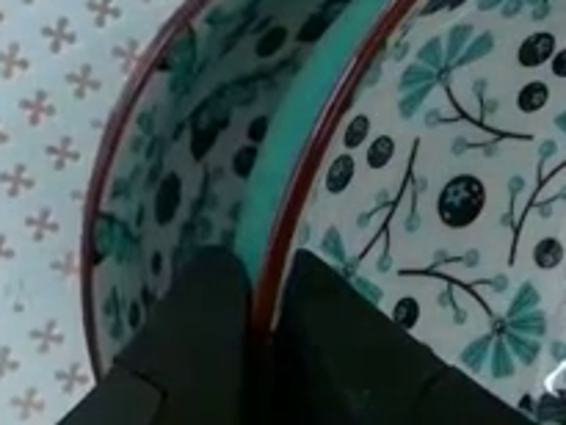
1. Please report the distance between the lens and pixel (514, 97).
154 millimetres
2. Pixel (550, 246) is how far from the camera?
165 millimetres
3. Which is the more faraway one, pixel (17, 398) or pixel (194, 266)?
pixel (17, 398)
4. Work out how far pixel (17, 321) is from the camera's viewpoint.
185 millimetres
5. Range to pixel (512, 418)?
70 millimetres
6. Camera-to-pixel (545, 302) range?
166 millimetres
